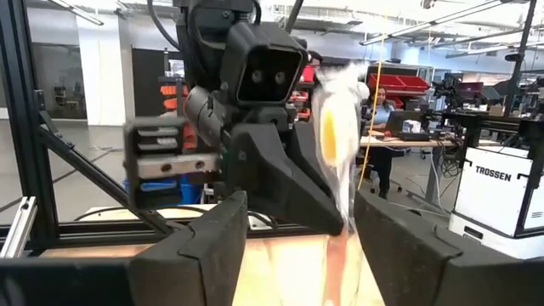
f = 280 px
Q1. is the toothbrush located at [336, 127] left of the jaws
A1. nope

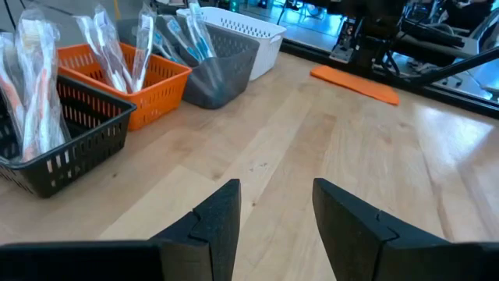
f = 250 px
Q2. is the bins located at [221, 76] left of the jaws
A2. yep

